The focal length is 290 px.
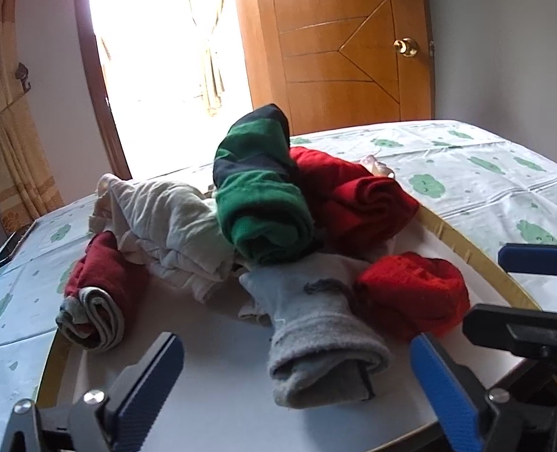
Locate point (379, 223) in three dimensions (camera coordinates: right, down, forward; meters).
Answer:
(0.065, -0.003, 0.178)

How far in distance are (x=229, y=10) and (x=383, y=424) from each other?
10.691ft

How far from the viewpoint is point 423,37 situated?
66.8 cm

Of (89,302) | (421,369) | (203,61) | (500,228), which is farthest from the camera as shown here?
(203,61)

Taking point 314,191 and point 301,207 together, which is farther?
point 314,191

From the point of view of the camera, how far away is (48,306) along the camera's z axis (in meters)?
0.231

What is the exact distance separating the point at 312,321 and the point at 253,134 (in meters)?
0.140

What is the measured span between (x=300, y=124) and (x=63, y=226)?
105.7 cm

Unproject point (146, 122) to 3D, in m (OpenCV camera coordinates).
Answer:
(-1.251, -0.997, 2.422)

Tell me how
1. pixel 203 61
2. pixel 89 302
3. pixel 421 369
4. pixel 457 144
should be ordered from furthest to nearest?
pixel 203 61
pixel 457 144
pixel 89 302
pixel 421 369

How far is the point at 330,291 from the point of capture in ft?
0.429

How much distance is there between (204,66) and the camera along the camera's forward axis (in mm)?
2489

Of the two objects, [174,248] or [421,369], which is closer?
[421,369]

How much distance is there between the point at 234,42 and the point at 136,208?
9.848ft

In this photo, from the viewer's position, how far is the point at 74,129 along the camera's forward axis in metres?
0.835

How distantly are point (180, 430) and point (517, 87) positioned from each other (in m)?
1.027

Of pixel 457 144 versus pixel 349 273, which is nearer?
pixel 349 273

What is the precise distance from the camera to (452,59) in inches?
26.96

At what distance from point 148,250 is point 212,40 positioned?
2.970 metres

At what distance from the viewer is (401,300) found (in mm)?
131

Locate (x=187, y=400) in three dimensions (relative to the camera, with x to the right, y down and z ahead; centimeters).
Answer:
(-5.4, 9.7, 13.7)

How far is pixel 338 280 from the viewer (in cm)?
14.0

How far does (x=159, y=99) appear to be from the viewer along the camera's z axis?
2.422 metres
